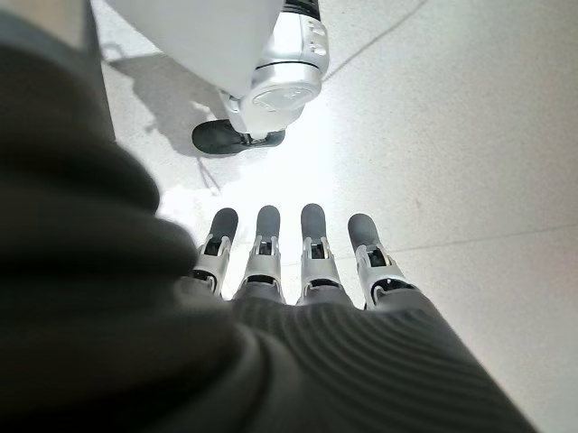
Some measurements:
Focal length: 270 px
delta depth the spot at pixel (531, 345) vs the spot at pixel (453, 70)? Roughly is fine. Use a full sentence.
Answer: The spot at pixel (531, 345) is farther from the camera than the spot at pixel (453, 70) by 79 mm.
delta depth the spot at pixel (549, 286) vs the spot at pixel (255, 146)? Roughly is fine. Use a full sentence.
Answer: The spot at pixel (549, 286) is farther from the camera than the spot at pixel (255, 146) by 85 mm.
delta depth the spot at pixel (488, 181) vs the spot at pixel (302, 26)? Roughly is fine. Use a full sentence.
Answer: The spot at pixel (488, 181) is farther from the camera than the spot at pixel (302, 26) by 308 mm.
